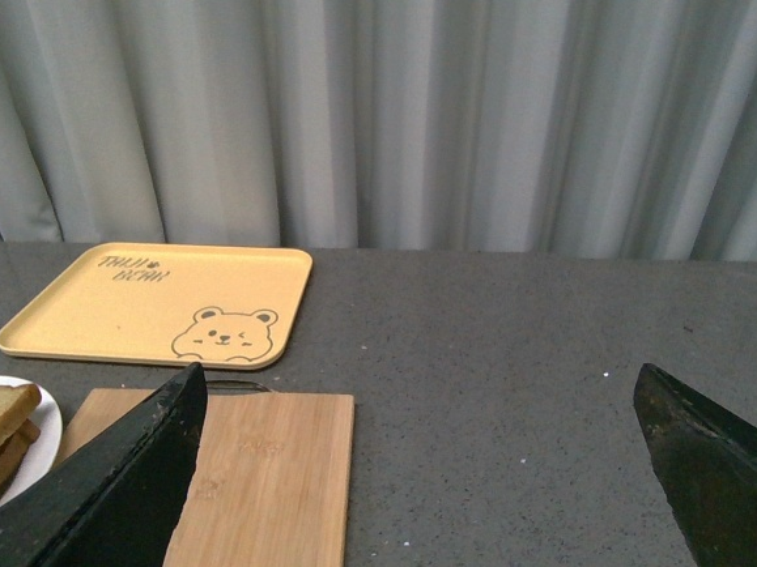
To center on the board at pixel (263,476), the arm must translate left.
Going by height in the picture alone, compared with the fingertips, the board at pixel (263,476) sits lower.
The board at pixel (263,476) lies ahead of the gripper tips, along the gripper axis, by 18 centimeters.
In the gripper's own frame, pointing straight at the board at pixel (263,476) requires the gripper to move down.
